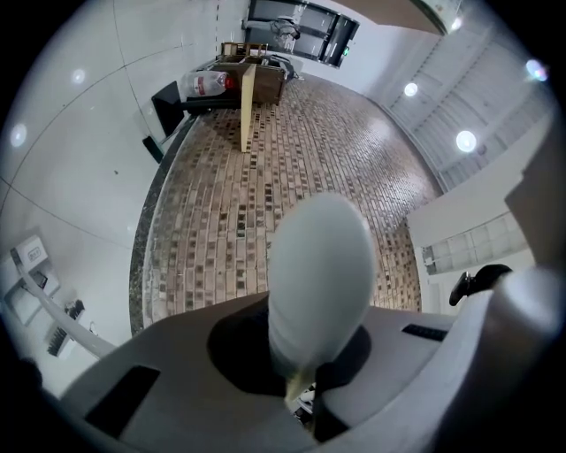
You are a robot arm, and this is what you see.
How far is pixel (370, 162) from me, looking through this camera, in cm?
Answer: 145.1cm.
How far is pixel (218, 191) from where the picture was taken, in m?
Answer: 0.862m.
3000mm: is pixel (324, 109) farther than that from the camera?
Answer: No.
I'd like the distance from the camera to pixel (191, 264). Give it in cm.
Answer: 66.7cm.
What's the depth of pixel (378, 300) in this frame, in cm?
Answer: 82.5cm.
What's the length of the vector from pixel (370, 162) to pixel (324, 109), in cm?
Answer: 127.9cm.
